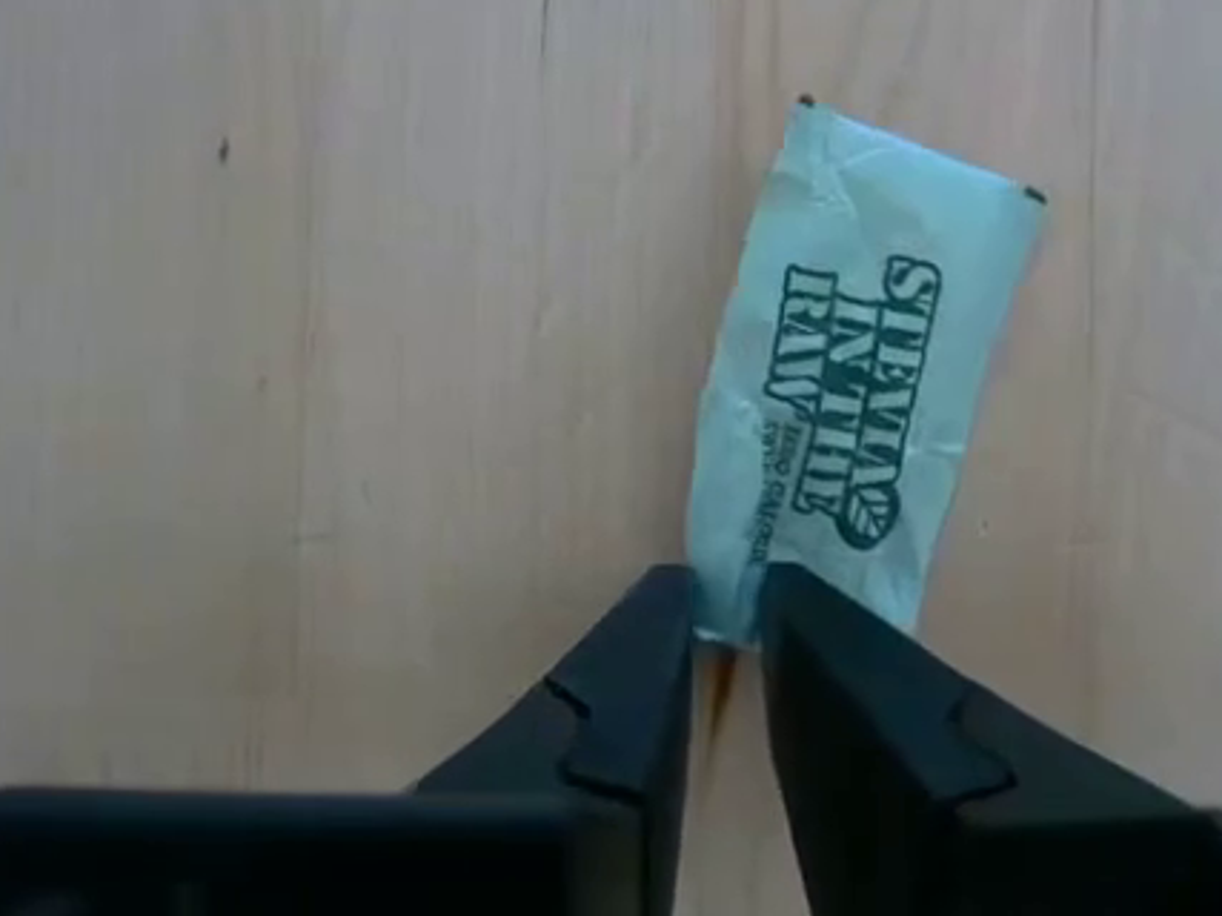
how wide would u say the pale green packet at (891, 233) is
3 cm
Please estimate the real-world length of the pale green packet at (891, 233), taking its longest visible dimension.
4 cm
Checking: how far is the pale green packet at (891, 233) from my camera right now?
9 cm
